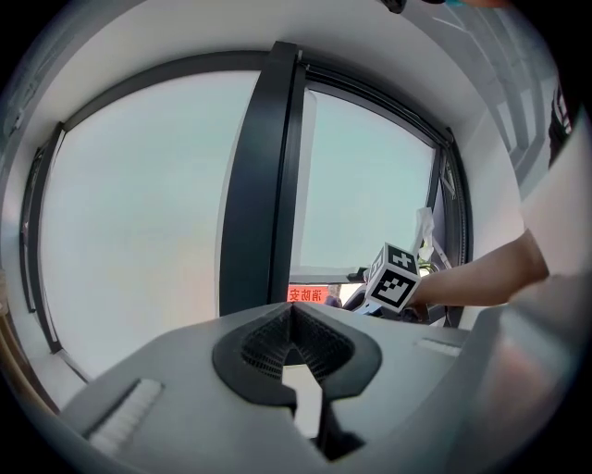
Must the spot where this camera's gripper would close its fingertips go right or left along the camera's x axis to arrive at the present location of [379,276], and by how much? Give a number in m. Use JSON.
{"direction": "right", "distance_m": 0.117}

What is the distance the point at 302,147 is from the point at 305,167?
0.070 meters

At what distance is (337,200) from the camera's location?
0.526 m

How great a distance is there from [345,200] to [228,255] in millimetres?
481

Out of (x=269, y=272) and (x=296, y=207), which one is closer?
(x=269, y=272)

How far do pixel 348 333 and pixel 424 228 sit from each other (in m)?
0.859

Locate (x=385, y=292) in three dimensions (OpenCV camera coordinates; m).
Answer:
(0.137, 0.086, 0.182)

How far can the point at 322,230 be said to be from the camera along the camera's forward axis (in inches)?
21.67

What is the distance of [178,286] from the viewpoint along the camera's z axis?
0.335 metres

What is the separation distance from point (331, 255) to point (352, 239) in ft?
0.382

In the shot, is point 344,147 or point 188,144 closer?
point 188,144

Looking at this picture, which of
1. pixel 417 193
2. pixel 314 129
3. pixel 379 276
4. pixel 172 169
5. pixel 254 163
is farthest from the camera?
pixel 417 193

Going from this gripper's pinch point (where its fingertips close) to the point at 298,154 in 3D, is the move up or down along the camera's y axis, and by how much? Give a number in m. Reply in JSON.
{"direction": "up", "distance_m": 0.215}

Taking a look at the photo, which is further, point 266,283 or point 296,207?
point 296,207

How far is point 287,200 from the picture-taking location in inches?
9.57

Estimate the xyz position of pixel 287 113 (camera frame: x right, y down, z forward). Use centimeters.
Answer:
(-1.7, -25.9, 23.9)

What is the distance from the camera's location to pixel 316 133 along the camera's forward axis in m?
0.444

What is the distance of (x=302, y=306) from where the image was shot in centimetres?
9.7

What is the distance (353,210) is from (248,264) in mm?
489

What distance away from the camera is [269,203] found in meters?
0.213

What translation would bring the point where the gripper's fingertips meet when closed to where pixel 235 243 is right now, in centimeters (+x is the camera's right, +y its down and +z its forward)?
(-9.7, -4.3, 8.9)

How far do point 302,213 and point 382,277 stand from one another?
0.382m

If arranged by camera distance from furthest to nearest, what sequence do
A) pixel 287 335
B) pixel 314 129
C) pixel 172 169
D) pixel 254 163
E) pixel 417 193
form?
pixel 417 193, pixel 314 129, pixel 172 169, pixel 254 163, pixel 287 335

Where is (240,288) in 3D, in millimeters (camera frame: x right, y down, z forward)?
(-83, 81, 199)

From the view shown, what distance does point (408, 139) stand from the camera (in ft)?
1.615

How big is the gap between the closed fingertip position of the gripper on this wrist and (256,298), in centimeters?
12.6

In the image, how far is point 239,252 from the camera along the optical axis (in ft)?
0.656
